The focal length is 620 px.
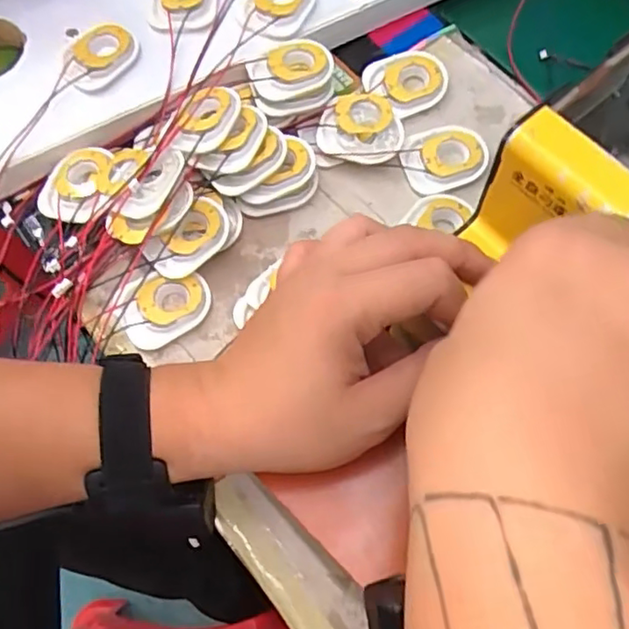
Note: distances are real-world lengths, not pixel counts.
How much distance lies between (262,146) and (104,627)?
2.345 ft

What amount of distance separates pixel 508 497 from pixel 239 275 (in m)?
0.280

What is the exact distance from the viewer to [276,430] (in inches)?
10.36

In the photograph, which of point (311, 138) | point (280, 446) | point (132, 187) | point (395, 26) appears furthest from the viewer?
point (395, 26)

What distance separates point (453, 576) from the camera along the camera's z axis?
0.144m

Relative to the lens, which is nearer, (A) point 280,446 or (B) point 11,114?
(A) point 280,446

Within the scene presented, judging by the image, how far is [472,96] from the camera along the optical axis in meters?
0.443

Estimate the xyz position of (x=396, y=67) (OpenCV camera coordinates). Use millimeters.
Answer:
(59, -176, 449)

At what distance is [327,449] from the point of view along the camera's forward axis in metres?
0.269

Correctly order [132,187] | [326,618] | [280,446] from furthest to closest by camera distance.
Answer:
1. [132,187]
2. [326,618]
3. [280,446]

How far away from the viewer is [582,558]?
0.458 ft

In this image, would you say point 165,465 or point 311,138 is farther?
point 311,138

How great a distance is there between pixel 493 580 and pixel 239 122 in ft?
1.118

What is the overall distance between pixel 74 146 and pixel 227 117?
0.360 feet

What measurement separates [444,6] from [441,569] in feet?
1.497

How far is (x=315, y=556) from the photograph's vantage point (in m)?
0.327

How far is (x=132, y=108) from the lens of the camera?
1.411 ft

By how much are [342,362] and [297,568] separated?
0.133m

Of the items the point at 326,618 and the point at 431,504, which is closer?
the point at 431,504

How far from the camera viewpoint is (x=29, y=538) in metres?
0.521

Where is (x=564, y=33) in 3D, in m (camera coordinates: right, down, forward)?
(0.197, -0.221, 0.499)

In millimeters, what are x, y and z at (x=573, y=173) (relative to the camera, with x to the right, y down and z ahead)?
(102, -56, 249)

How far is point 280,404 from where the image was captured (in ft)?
0.863
